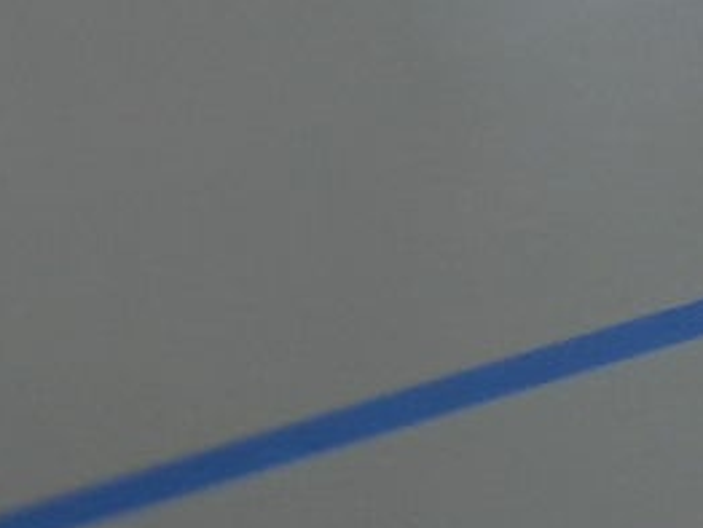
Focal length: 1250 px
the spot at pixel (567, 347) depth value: 35 cm
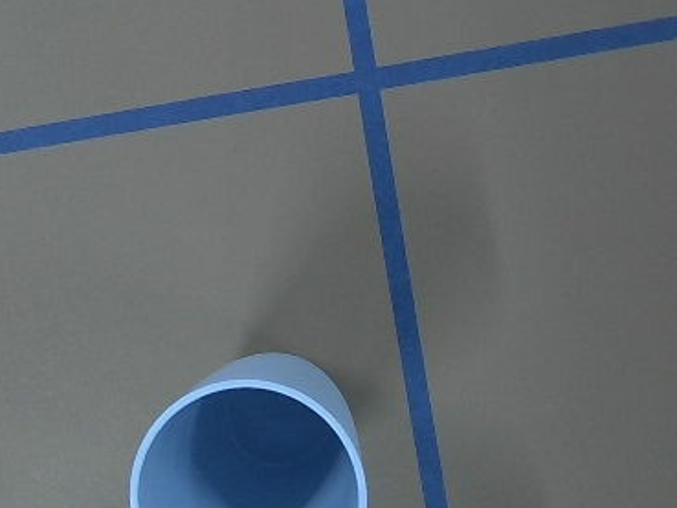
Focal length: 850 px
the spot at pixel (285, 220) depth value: 39 cm
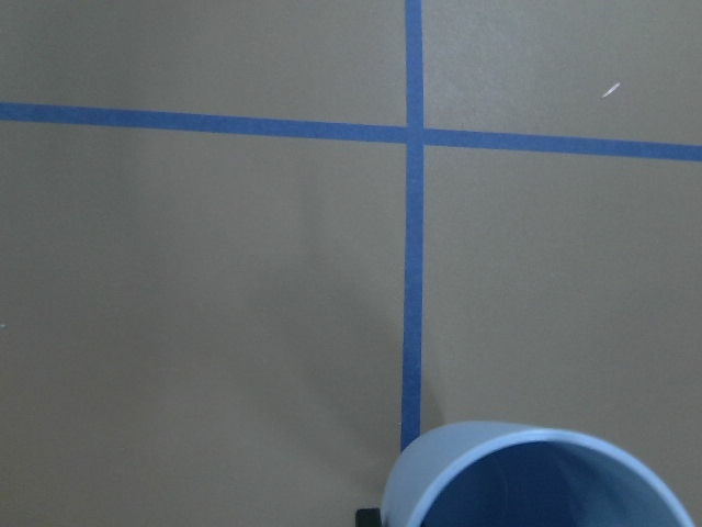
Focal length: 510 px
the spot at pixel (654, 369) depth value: 28 cm
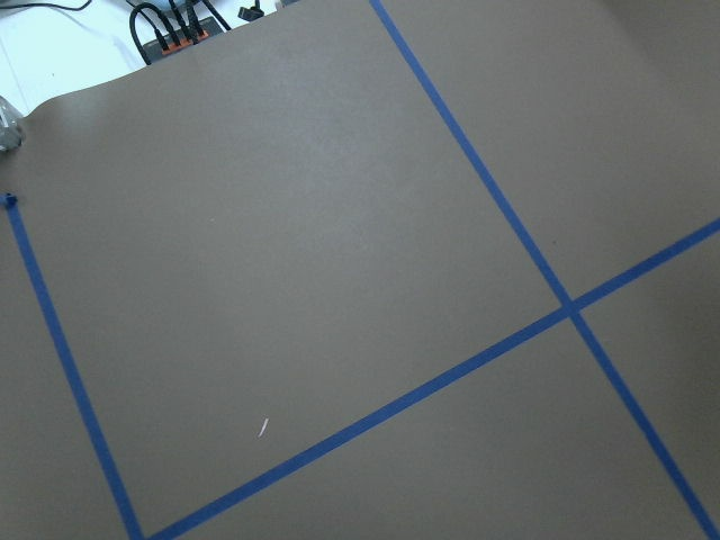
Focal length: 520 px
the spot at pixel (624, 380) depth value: 43 cm
